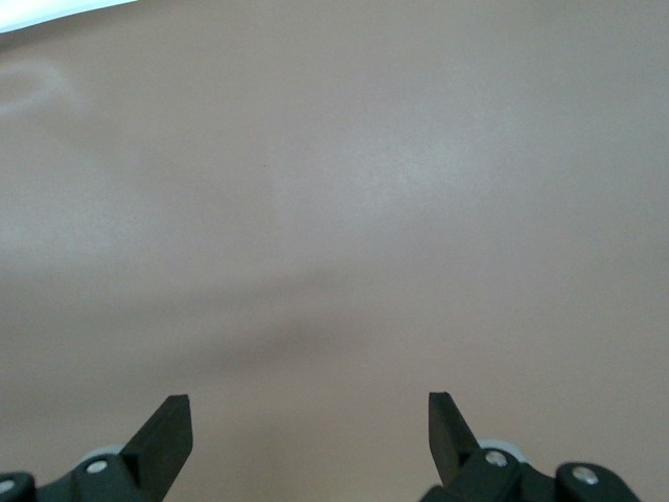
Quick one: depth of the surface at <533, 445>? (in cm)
66.1 centimeters.
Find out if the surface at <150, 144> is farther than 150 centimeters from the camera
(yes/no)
No.
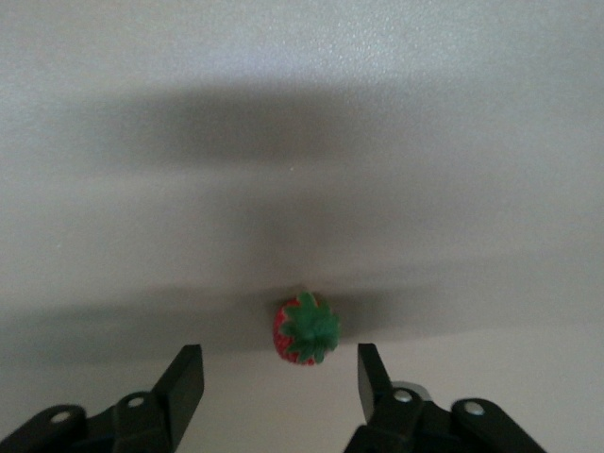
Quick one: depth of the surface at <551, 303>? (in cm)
18.1 centimeters.
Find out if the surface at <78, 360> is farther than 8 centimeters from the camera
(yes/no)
Yes.
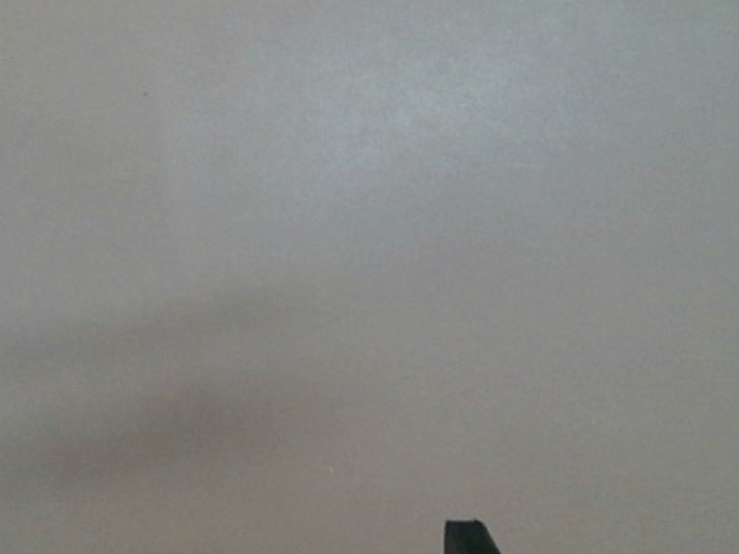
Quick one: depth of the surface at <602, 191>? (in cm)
65.4 centimeters.
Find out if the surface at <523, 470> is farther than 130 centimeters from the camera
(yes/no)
No.
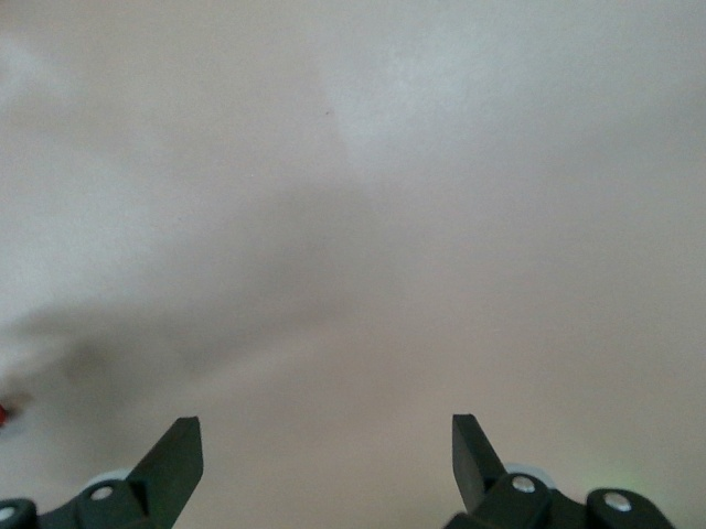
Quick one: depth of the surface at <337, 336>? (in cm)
58.5 centimeters.
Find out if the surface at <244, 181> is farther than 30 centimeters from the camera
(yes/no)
Yes.
